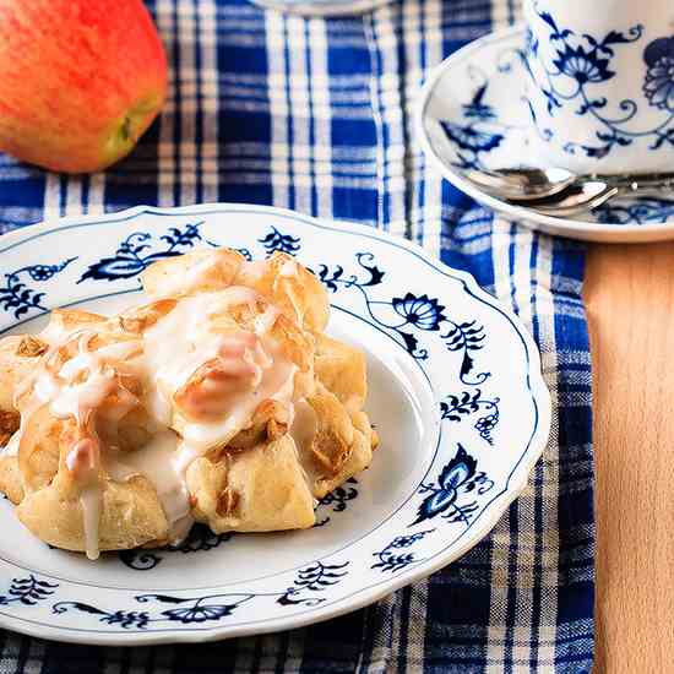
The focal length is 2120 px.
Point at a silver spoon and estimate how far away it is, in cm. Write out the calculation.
Pixel: (521, 181)
Edge pixels: (465, 177), (574, 181)
Span in the image = √((574 − 465)² + (181 − 177)²) = 109 px
Physical span ≈ 3.9 cm
Distance from the camera = focal length × physical span / span in the image = 2120 × 3.9 / 109 = 75.9 cm
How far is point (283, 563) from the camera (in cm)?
59.3
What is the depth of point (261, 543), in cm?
60.0
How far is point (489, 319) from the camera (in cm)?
66.3
